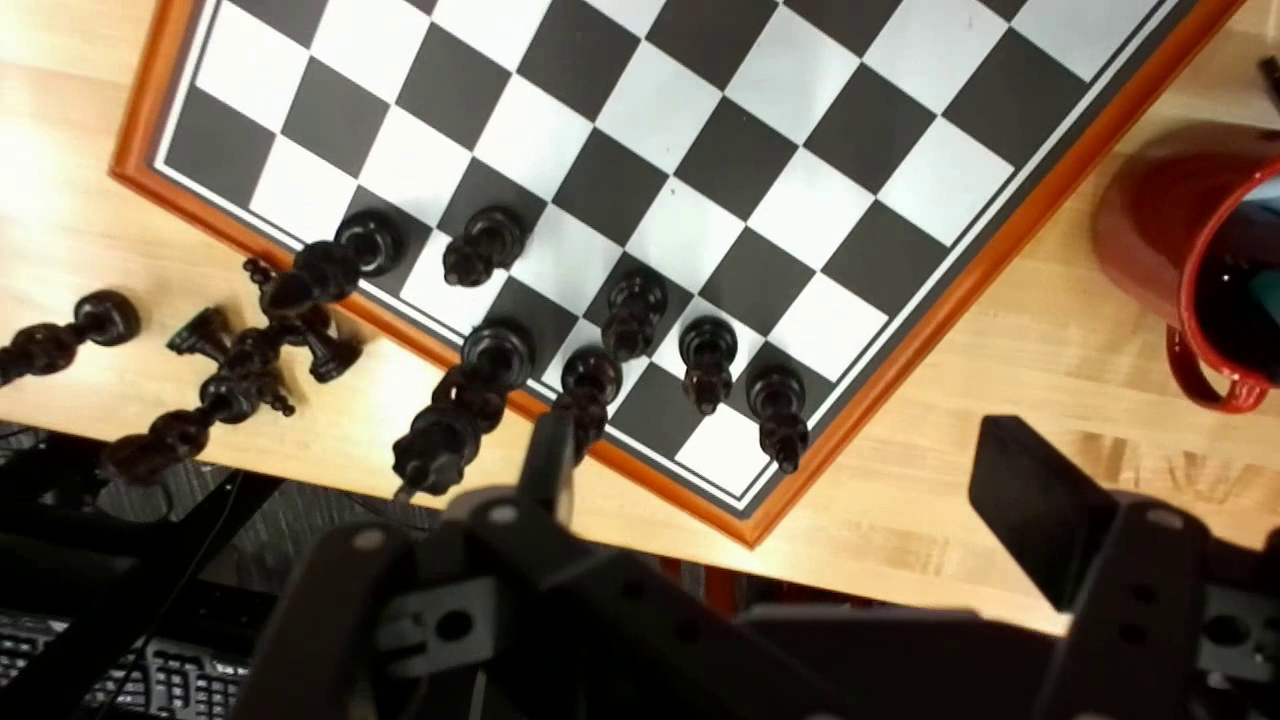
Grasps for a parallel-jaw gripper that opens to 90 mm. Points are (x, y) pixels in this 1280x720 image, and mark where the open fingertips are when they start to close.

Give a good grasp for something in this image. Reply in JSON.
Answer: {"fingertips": [[663, 363], [757, 367]]}

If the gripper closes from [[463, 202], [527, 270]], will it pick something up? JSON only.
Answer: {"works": true}

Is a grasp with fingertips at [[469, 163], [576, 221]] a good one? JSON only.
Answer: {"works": false, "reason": "misses"}

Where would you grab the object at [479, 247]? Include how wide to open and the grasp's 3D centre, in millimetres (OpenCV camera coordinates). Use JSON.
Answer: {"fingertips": [[408, 232], [560, 261]], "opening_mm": 67, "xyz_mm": [-67, -49, 314]}

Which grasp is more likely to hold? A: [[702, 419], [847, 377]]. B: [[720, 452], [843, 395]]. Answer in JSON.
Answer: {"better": "B", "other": "slips"}

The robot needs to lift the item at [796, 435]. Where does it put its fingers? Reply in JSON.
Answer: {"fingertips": [[739, 406], [821, 448]]}

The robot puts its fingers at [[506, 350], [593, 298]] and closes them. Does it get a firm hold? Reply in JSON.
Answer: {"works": false, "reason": "finger_hits_object"}

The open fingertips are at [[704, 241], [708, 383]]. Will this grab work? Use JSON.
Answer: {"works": false, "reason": "misses"}

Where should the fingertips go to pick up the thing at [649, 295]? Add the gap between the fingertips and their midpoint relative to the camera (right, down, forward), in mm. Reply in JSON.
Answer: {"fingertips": [[586, 347], [676, 292]], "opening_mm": 47, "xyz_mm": [-5, -17, 312]}

